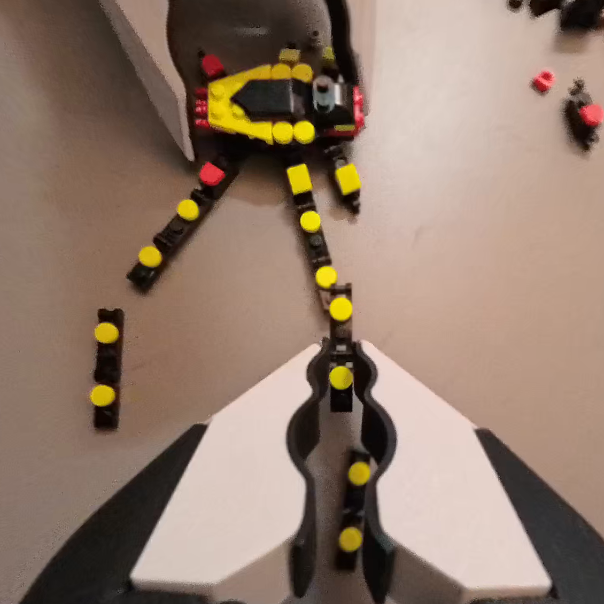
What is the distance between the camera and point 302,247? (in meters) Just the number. 0.188
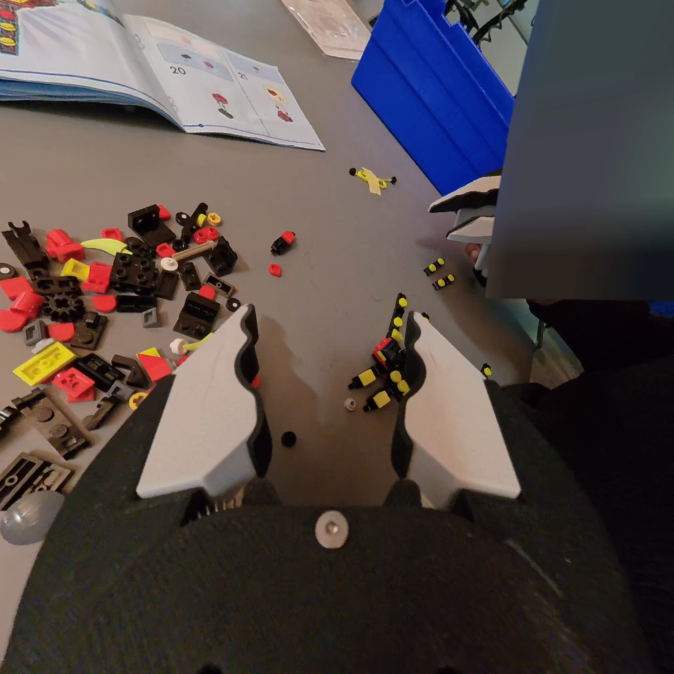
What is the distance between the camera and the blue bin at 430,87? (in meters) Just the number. 0.334
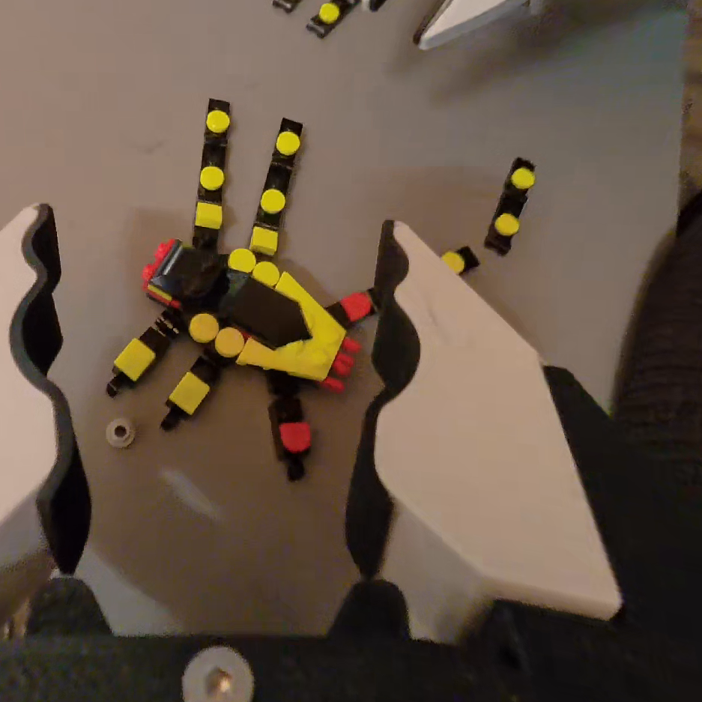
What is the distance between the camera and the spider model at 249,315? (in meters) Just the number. 0.165
